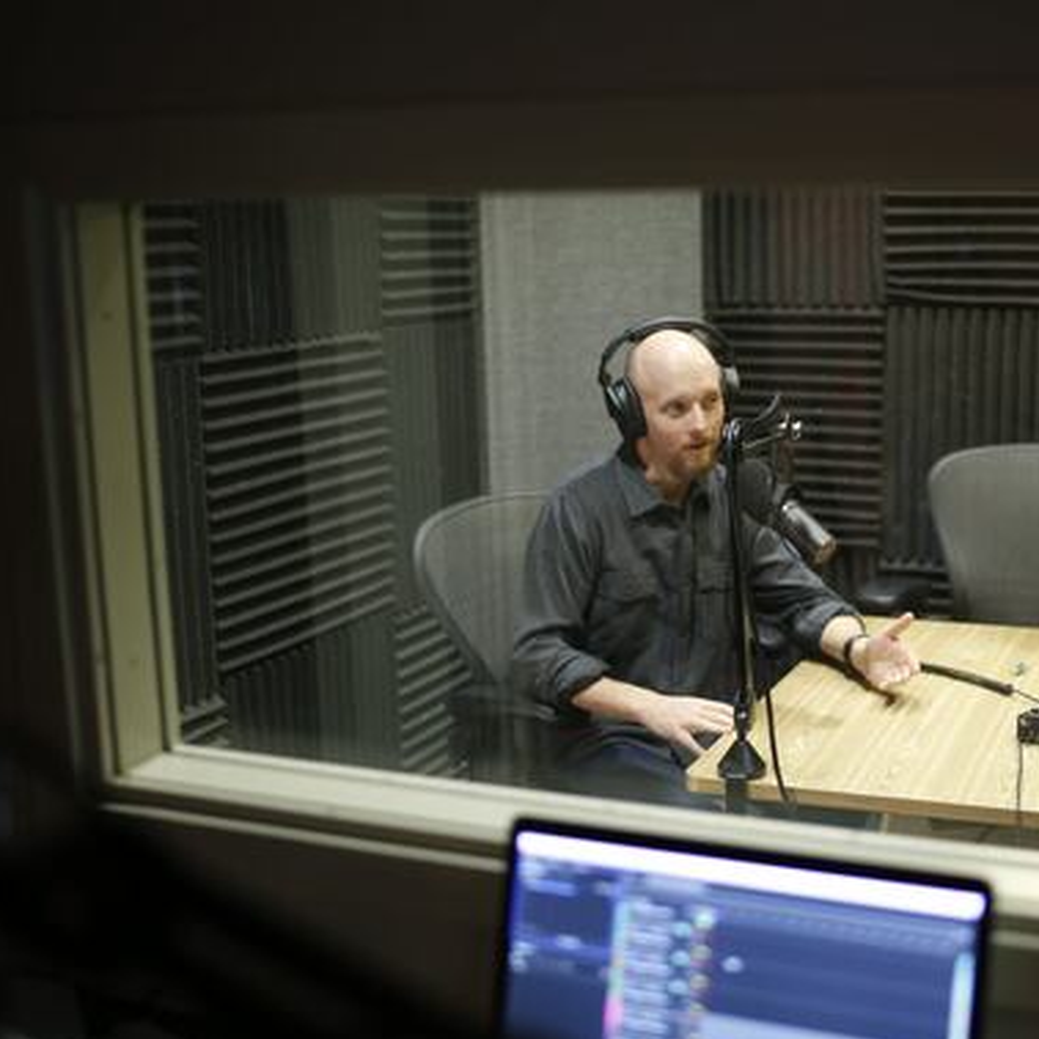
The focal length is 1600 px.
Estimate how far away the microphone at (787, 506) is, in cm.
273.4
